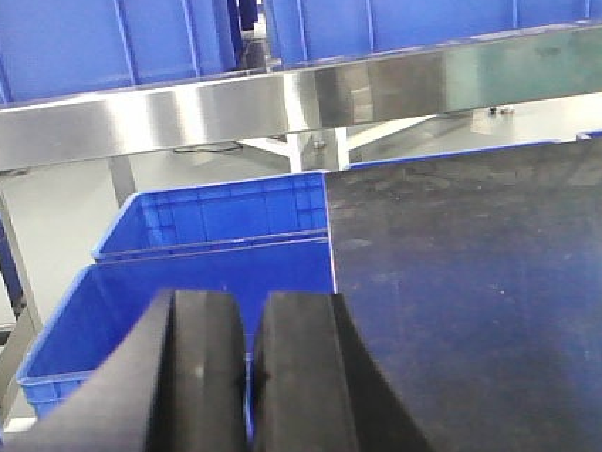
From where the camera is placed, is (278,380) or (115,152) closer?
(278,380)

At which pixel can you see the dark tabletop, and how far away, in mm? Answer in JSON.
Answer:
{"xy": [499, 302], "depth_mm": 436}

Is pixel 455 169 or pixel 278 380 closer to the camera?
pixel 278 380

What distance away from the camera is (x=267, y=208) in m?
1.539

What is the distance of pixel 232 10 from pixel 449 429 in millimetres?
521

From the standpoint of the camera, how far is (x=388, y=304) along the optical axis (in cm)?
44.7

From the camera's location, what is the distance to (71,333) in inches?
39.13

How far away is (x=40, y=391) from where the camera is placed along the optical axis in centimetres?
84.6

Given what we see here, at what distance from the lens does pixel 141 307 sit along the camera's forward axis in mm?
1158

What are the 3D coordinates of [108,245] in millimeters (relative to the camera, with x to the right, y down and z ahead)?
(-334, 34, 1201)

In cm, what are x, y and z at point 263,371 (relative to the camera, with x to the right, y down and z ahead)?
(-0.5, 2.0, 9.7)

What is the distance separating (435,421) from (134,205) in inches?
44.49

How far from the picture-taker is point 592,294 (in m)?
0.434

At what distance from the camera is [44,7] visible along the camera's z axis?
2.146ft

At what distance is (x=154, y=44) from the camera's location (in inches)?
26.51

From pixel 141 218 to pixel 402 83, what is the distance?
90.1cm

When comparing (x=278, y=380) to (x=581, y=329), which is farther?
(x=581, y=329)

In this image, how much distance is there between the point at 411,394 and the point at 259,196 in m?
1.175
